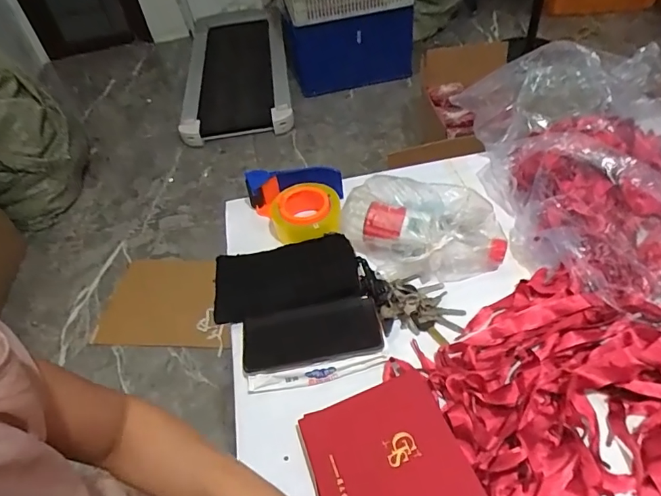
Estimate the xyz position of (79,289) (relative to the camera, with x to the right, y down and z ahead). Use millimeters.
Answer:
(-936, 155, 1726)

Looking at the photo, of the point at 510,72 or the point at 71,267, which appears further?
the point at 71,267

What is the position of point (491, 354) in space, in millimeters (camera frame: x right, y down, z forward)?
(184, 122, 530)

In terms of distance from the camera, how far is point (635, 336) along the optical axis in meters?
0.515

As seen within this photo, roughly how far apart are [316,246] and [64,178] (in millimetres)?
1824

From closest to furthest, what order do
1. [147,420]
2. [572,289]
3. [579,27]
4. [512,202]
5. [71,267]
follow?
[147,420]
[572,289]
[512,202]
[71,267]
[579,27]

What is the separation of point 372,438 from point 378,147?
75.55 inches

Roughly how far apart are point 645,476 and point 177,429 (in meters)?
0.437

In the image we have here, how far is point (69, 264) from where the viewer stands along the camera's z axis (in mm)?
1962

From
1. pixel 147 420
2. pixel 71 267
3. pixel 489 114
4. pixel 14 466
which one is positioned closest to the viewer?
pixel 14 466

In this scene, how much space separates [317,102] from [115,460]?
2.147 meters

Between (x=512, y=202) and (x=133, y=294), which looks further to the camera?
(x=133, y=294)

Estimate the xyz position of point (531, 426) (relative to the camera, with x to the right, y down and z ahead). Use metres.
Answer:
(0.204, 0.181, 0.470)

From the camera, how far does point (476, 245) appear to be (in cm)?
60.4

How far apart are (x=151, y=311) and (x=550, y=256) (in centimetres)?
150.5

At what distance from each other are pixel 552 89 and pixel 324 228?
38.0 centimetres

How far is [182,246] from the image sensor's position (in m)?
2.013

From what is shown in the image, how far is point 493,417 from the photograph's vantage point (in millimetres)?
491

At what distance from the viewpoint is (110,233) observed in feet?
6.715

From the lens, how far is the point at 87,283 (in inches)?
69.19

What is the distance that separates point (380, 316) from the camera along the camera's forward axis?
0.573 meters

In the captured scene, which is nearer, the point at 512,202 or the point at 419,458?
the point at 419,458

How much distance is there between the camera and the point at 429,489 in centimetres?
42.2
